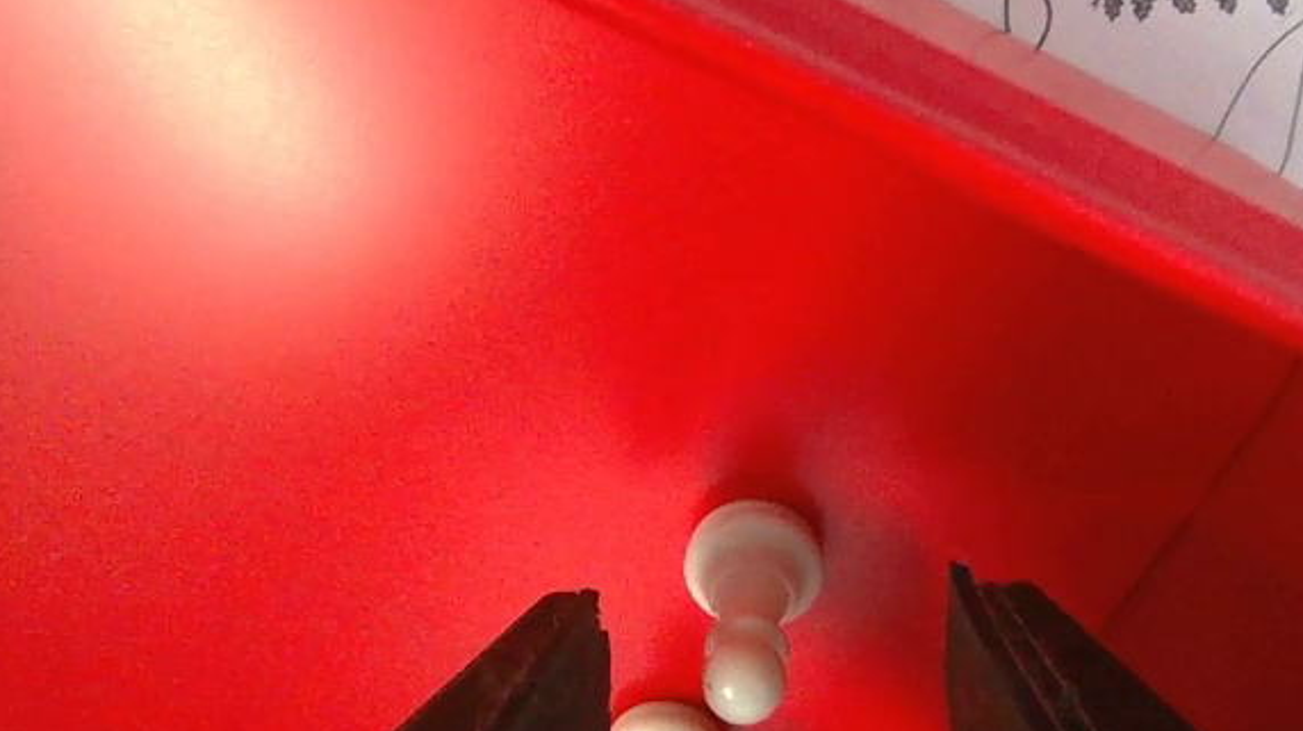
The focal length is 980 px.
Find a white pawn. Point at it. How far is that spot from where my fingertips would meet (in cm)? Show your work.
Where the fingertips would meet: at (798, 643), depth ≈ 9.5 cm
White pawn: at (750, 572), depth ≈ 10.6 cm
Forward = object depth - fingertip depth = 10.6 - 9.5 = 1.1 cm
Right of the fingertips ≈ -0.5 cm
Down from the fingertips ≈ -0.4 cm
Distance = sqrt(forward^2 + right^2 + down^2) = sqrt(1.1^2 + (-0.5)^2 + (-0.4)^2) = 1.3 cm
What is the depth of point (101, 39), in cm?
9.2
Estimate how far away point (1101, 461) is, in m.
0.107
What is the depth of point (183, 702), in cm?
12.7
